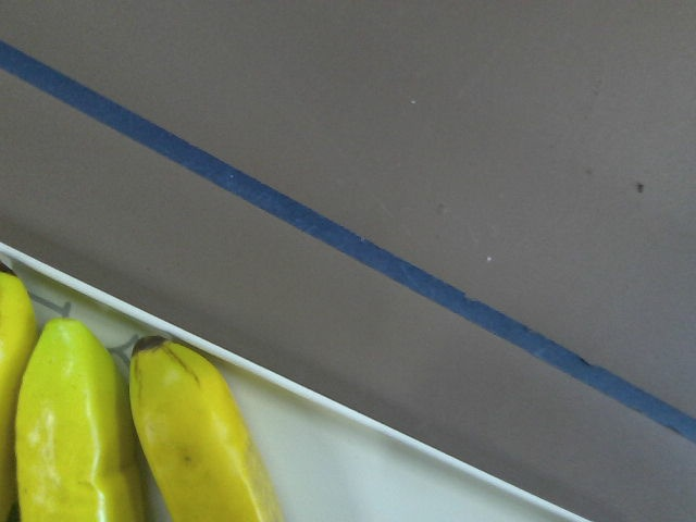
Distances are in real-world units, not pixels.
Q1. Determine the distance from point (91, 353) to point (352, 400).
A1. approximately 0.103 metres

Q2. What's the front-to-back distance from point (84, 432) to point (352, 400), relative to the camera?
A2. approximately 0.041 metres

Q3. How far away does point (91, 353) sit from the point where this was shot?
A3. approximately 0.183 metres

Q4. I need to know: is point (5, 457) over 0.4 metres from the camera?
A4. nope

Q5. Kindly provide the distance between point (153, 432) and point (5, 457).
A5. approximately 0.054 metres

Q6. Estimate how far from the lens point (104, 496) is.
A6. approximately 0.175 metres

